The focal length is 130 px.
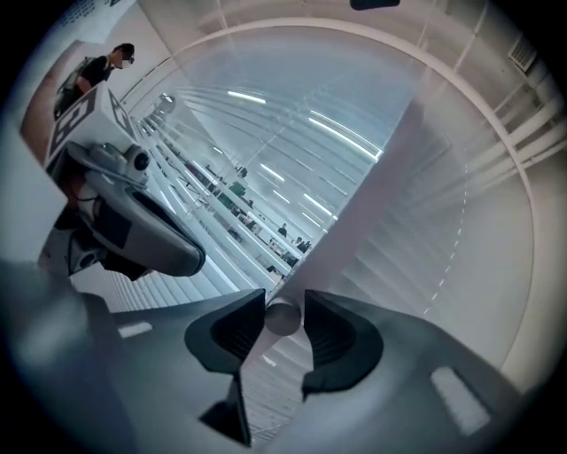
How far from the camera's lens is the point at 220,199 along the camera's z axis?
0.171 meters

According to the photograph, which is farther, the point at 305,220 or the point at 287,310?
the point at 305,220

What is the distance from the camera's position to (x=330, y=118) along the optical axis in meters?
0.170

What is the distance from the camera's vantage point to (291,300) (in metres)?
0.106

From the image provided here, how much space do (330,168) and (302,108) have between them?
124mm

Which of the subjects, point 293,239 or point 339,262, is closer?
point 339,262

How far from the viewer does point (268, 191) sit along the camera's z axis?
0.537 ft

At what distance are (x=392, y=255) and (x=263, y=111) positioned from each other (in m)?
0.284

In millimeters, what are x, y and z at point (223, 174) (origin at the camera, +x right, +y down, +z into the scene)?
(-88, -74, 177)

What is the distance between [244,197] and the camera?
0.551ft

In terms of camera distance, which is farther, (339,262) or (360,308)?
(339,262)

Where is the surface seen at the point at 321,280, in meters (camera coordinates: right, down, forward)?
(0.032, 0.048, 0.109)

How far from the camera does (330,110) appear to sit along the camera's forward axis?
0.566 ft

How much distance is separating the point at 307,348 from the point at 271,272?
9.9cm

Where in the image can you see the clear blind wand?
(284, 320)

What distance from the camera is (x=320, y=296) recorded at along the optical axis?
0.272 feet

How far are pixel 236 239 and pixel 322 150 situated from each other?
0.164 m

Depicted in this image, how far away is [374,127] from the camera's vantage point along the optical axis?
0.161 m
